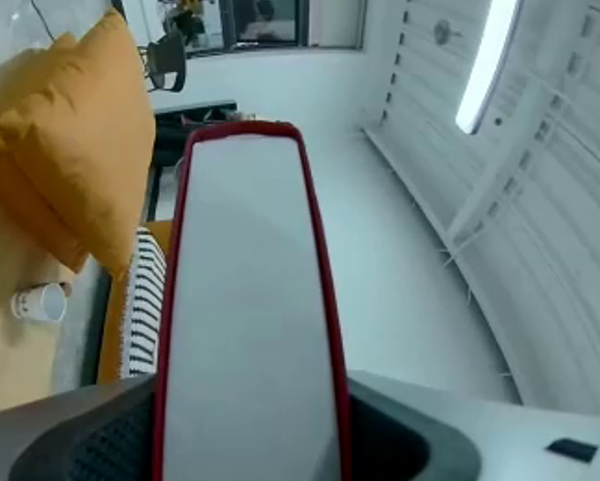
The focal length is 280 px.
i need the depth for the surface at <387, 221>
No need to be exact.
270 centimetres
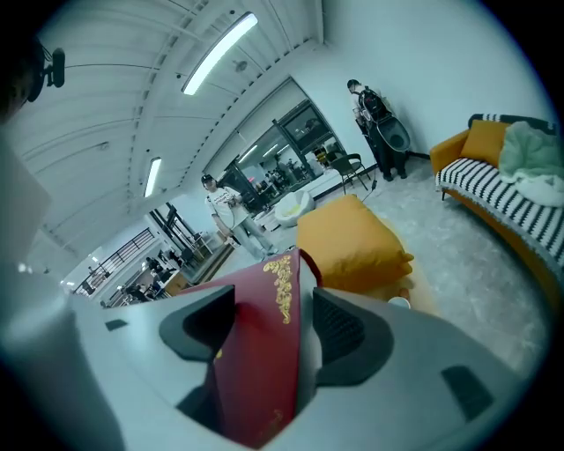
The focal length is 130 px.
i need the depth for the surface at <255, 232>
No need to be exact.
216 centimetres
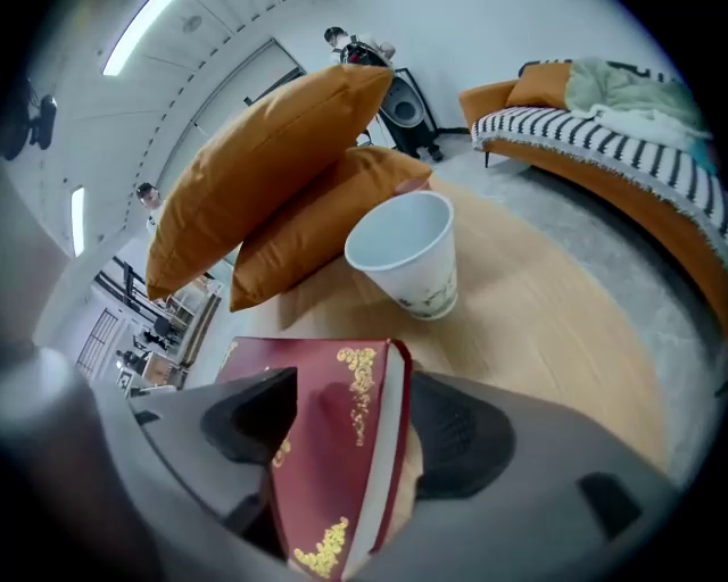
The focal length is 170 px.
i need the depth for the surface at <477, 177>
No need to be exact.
87 centimetres
